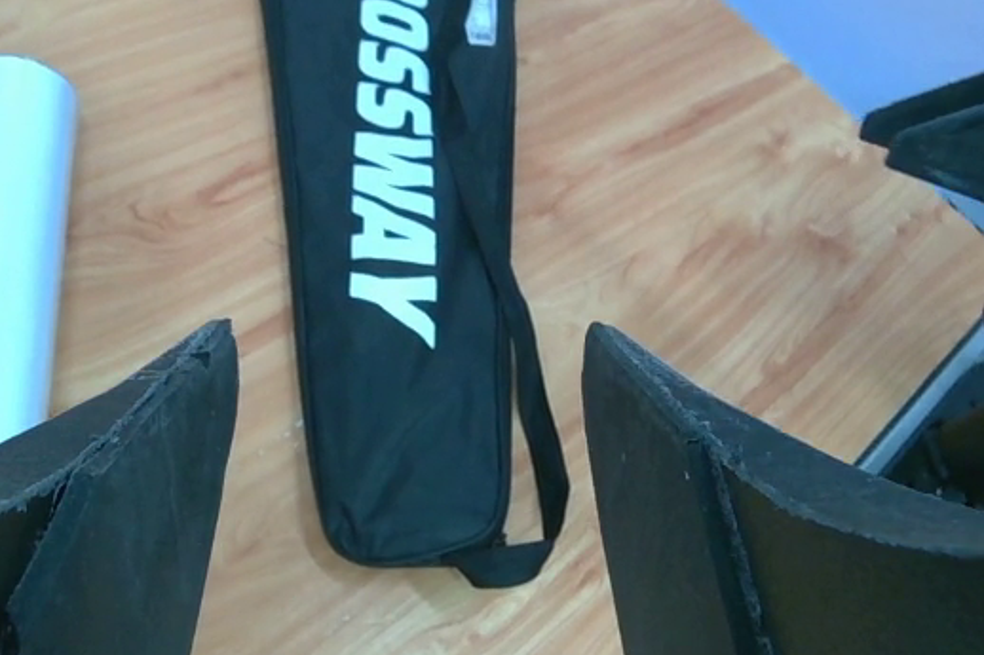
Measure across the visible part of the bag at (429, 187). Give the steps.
True span ~ 15.0 cm
Edges: (283, 197), (511, 182)
Apparent span = sqrt((511 - 283)**2 + (197 - 182)**2) = 228 px
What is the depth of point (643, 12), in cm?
73.6
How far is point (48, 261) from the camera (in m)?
0.41
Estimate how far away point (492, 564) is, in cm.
37.9
